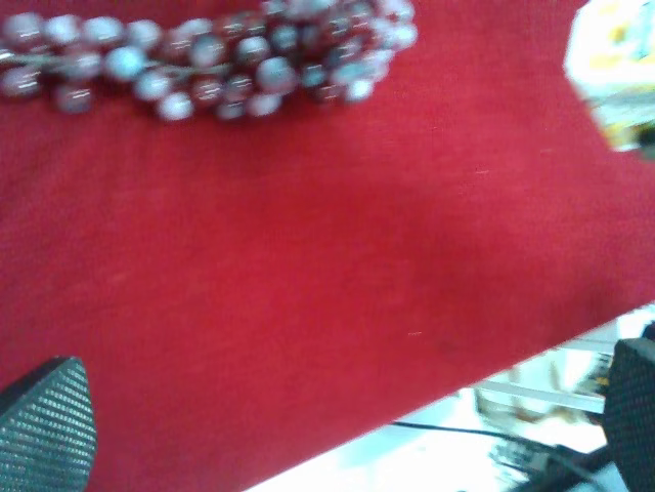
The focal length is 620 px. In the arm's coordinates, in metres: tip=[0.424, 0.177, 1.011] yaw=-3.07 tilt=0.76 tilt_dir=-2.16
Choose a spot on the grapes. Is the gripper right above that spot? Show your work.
Grapes: pixel (204, 63)
Going straight down, the gripper lands at: (94, 371)
Offset right in the image ≈ 0.048 m
Offset up in the image ≈ 0.177 m
Image right, in the arm's axes = (cos(yaw), sin(yaw)) = (cos(-3.07), sin(-3.07)) = (-0.997, -0.072)
Image up, in the arm's axes = (-sin(yaw), cos(yaw)) = (0.072, -0.997)
Move = offset right × image right + offset up × image up = 0.048 × (-0.997, -0.072) + 0.177 × (0.072, -0.997) = (-0.035, -0.180) m
Goal = tip + move = (0.424, 0.177) + (-0.035, -0.180) = (0.389, -0.003) m
Length of the move = √((-0.035)² + (-0.180)²) = 0.183 m
Lined up (within 0.02 m)? 0.183 ≥ 0.02, so no
